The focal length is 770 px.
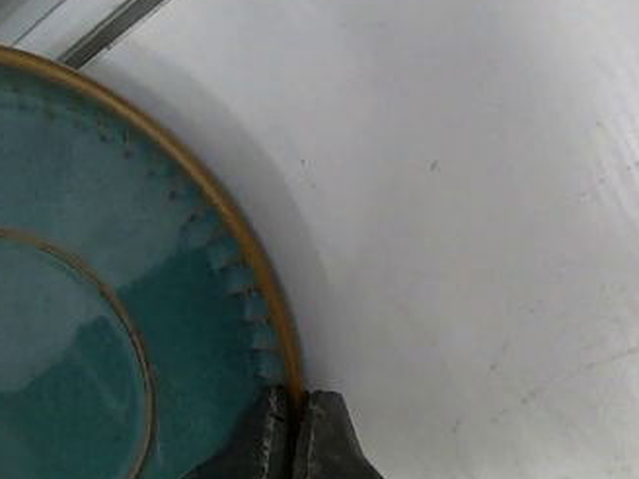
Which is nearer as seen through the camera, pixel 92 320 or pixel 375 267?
pixel 375 267

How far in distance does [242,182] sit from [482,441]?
68 millimetres

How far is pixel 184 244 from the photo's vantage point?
154mm

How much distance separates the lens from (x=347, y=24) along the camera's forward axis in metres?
0.14

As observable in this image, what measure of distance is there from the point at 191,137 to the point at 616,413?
9.5 centimetres

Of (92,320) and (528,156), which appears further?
(92,320)

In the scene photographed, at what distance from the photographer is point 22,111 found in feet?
0.52

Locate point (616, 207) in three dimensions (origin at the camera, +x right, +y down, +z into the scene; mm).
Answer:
(51, -5, 132)

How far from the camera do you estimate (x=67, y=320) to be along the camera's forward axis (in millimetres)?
168

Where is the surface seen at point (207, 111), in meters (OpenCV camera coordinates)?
(-0.021, -0.024, 0.149)

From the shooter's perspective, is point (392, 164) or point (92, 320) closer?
point (392, 164)

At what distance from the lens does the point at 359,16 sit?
139 mm

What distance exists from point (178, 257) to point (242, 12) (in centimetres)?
4.8

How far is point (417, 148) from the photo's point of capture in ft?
0.46

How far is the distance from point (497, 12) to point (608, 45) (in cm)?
1.9

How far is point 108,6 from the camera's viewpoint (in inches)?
5.94

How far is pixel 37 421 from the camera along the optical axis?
0.577ft

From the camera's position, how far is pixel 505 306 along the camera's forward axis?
13.9 cm

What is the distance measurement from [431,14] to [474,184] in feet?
0.10

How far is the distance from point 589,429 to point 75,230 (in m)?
0.11

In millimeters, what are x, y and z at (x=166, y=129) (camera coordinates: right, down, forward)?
(-29, -21, 148)
